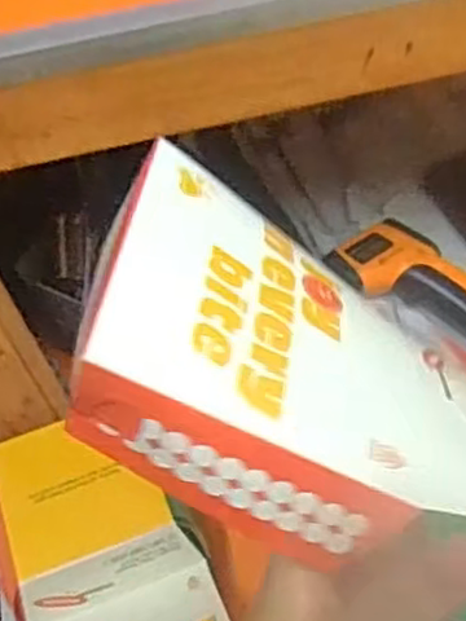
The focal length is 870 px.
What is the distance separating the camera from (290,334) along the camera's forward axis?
270 mm

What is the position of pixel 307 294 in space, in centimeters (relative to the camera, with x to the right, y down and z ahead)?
(2.5, -0.5, 28.7)

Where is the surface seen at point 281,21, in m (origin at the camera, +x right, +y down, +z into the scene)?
(0.022, -0.129, 0.389)

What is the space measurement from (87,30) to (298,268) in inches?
6.22

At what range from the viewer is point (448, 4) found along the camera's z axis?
1.287ft

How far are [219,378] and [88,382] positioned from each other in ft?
0.120

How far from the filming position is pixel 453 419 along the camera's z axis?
0.945 ft

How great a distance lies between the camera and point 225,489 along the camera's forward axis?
248 mm

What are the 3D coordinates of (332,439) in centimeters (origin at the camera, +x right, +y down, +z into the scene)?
(2.9, 3.7, 25.0)

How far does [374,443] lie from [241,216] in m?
0.092

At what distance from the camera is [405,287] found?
0.666 m

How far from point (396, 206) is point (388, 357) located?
42.7 centimetres

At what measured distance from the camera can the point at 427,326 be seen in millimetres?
660

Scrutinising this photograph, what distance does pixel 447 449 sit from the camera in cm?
27.2

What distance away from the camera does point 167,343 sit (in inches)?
9.57

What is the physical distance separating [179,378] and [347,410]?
5.5cm

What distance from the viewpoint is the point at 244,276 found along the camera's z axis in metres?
0.274

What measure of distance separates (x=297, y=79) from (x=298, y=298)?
6.59 inches
